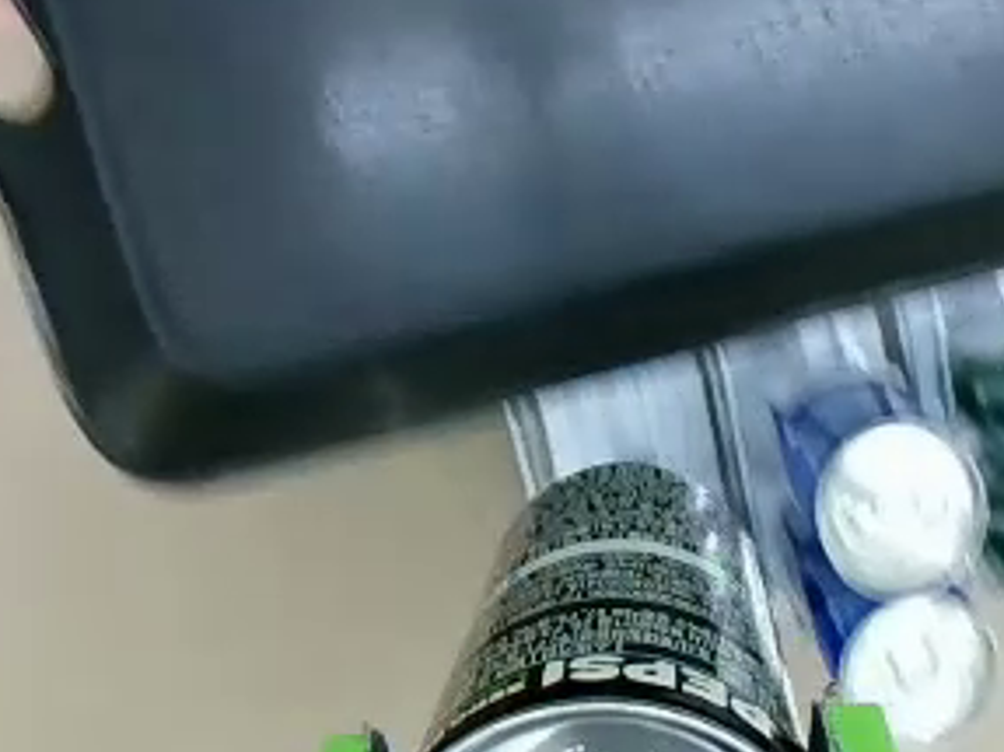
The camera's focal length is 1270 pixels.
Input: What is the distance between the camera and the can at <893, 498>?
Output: Depth: 364mm.
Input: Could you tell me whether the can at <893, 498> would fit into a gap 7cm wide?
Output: Yes.
